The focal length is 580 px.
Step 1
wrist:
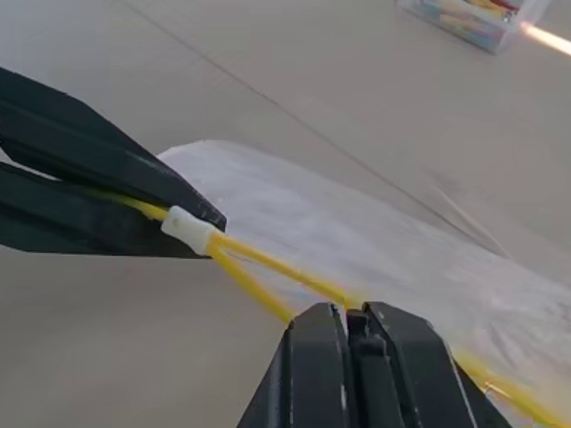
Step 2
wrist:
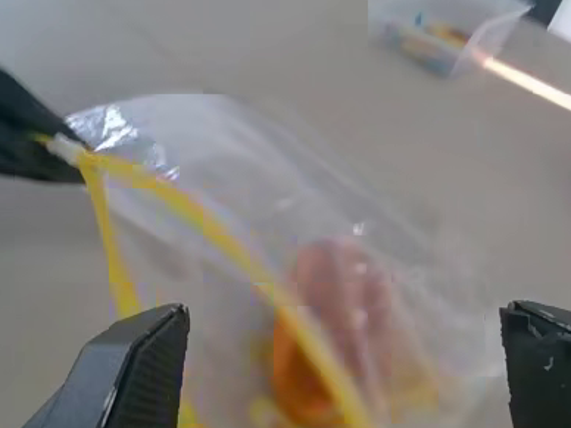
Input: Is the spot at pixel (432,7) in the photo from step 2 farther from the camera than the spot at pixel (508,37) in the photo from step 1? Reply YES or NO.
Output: YES.
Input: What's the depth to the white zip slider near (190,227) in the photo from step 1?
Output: Approx. 5.4 in.
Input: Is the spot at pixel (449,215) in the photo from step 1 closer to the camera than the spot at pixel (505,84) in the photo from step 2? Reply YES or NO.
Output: YES.
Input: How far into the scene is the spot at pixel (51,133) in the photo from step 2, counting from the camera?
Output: Approx. 8.3 in.
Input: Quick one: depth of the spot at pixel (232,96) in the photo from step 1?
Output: Approx. 12.6 in.
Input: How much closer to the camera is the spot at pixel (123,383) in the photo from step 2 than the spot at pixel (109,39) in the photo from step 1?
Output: 10.5 in.
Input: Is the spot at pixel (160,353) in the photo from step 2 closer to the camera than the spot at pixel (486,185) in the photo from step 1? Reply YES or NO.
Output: YES.
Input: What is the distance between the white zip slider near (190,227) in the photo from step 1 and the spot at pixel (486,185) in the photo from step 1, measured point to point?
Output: Approx. 8.7 in.
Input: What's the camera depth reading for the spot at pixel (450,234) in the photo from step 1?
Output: Approx. 10.9 in.
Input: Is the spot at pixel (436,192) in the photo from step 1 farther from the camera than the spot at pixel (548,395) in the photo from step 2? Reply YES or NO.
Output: YES.
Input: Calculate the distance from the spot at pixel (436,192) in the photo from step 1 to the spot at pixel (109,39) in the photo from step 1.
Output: Approx. 7.9 in.
